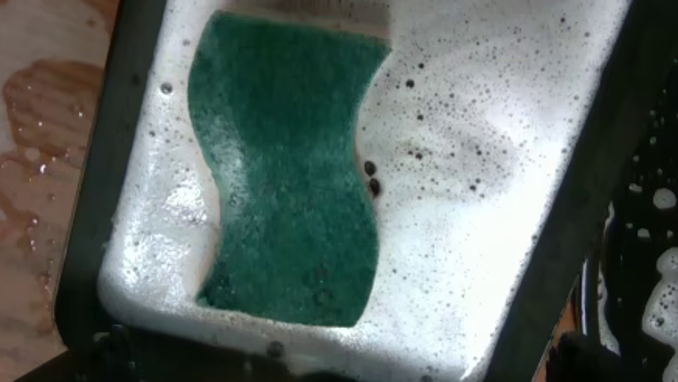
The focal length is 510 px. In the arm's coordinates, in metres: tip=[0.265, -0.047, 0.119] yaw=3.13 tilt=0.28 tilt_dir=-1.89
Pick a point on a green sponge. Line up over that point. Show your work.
Green sponge: pixel (280, 78)
Going straight down, the gripper lands at: (318, 215)
Gap right in the picture ≈ -0.014 m
Gap up in the picture ≈ 0.052 m
Picture right, in the arm's axes = (cos(yaw), sin(yaw)) = (cos(3.13), sin(3.13)) = (-1.000, 0.012)
Picture up, in the arm's axes = (-sin(yaw), cos(yaw)) = (-0.012, -1.000)
Move = gap right × picture right + gap up × picture up = -0.014 × (-1.000, 0.012) + 0.052 × (-0.012, -1.000) = (0.013, -0.052) m
New position = tip + move = (0.265, -0.047) + (0.013, -0.052) = (0.278, -0.099) m
Length of the move = √(0.013² + (-0.052)²) = 0.054 m
Lined up before moving (within 0.02 m)? 0.054 ≥ 0.02, so no
